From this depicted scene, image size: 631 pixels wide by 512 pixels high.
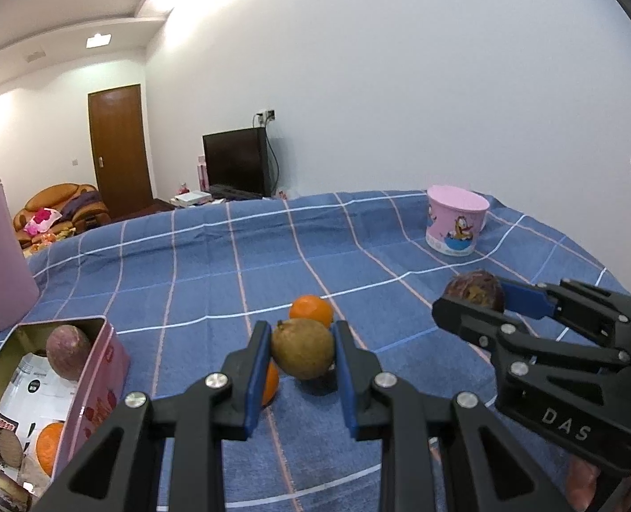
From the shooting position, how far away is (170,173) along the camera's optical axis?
10.137ft

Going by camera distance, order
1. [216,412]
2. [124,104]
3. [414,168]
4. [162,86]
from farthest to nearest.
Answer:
[124,104] > [162,86] > [414,168] > [216,412]

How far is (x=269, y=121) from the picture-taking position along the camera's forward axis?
1.580m

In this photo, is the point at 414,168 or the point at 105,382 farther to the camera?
the point at 414,168

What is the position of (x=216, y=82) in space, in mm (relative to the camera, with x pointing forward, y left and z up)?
(1825, 808, 1461)

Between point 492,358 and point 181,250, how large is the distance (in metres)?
0.379

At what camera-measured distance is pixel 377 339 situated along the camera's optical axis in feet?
0.752

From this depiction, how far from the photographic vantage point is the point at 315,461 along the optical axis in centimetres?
13.1

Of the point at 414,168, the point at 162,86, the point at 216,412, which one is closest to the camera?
the point at 216,412

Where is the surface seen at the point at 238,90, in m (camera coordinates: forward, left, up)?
(1.676, 0.551, 1.221)

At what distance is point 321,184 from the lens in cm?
147.8

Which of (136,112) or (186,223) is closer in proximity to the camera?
(186,223)

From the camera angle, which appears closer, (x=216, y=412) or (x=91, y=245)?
(x=216, y=412)

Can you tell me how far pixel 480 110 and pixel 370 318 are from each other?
0.975 meters

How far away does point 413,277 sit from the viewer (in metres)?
0.314

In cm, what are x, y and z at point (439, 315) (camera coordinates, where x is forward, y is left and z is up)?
(13.2, -6.6, -3.1)

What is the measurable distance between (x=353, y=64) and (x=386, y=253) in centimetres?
113.5

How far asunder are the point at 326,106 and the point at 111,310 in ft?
4.428

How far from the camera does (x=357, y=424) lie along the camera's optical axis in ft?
0.217

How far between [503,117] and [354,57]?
0.729 meters

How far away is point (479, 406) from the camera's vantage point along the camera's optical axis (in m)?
0.061

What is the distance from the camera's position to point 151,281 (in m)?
0.318

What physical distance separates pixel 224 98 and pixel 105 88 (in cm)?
279.3
